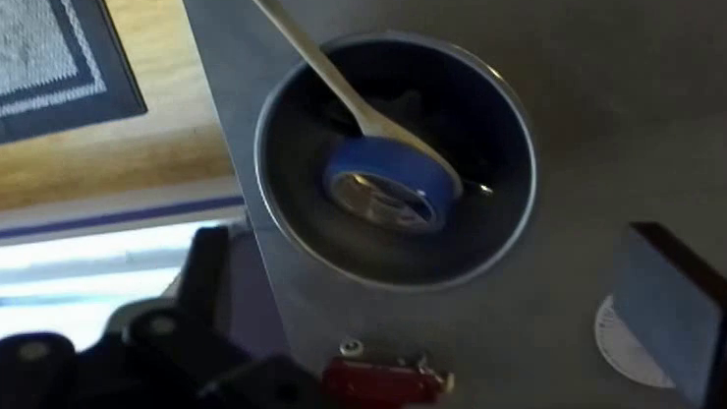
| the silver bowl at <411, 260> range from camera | 547 millimetres |
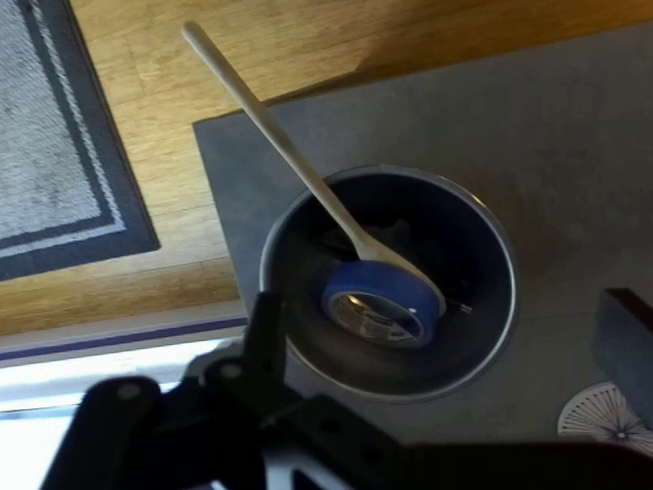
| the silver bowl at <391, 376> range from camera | 476 millimetres |
